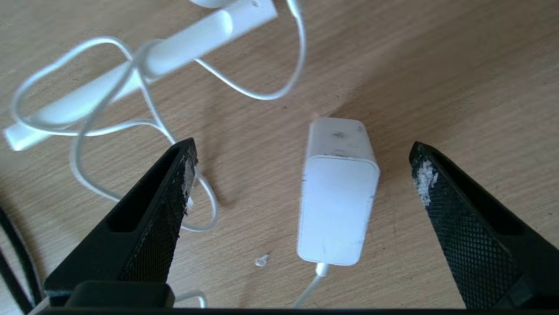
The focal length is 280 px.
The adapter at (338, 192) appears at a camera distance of 0.106 m.
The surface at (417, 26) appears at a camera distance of 0.141 m.
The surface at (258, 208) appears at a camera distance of 0.167 m.
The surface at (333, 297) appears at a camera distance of 0.170 m.
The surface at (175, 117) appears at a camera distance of 0.165 m.
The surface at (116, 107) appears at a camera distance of 0.171 m.
